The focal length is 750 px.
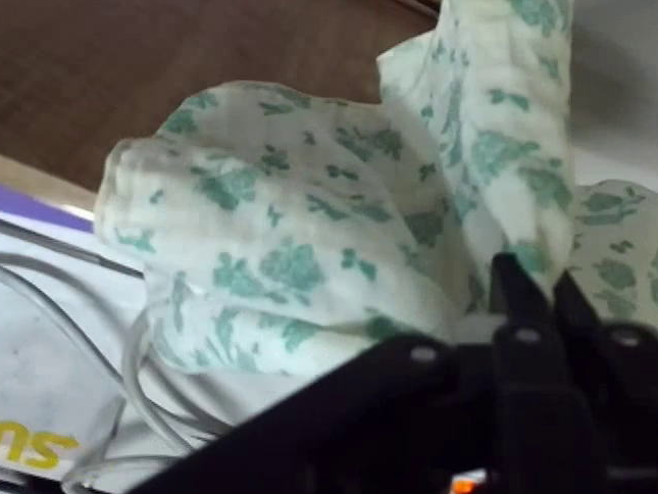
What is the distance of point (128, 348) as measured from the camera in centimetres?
48.5

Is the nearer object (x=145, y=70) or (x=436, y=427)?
(x=436, y=427)

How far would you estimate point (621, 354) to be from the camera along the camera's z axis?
11.9 centimetres

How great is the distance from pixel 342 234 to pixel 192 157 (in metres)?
0.038

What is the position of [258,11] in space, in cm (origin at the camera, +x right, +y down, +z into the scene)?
(-2.9, -9.8, 31.3)

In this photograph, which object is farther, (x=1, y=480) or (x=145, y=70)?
(x=1, y=480)

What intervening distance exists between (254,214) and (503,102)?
60 mm

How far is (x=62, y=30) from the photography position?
249 mm

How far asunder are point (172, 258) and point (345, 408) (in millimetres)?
68

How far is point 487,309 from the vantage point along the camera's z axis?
6.19 inches

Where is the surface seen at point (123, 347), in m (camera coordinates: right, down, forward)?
(-0.128, 0.063, 0.489)

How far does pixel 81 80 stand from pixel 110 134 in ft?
0.084

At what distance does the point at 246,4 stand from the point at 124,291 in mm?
229

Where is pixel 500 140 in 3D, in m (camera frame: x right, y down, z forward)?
(0.038, -0.023, 0.161)

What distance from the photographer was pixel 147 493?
0.302ft

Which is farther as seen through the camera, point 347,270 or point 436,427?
point 347,270

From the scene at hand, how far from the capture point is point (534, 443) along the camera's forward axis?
0.299 feet

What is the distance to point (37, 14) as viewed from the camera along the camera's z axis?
0.819ft

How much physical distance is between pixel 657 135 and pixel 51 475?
0.451 metres

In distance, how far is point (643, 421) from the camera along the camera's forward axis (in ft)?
0.332

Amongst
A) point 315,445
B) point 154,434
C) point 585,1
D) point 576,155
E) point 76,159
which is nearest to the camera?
point 315,445

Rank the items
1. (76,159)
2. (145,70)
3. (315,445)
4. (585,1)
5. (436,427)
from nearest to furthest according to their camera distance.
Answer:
(315,445), (436,427), (76,159), (145,70), (585,1)

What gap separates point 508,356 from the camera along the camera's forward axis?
11.9 centimetres
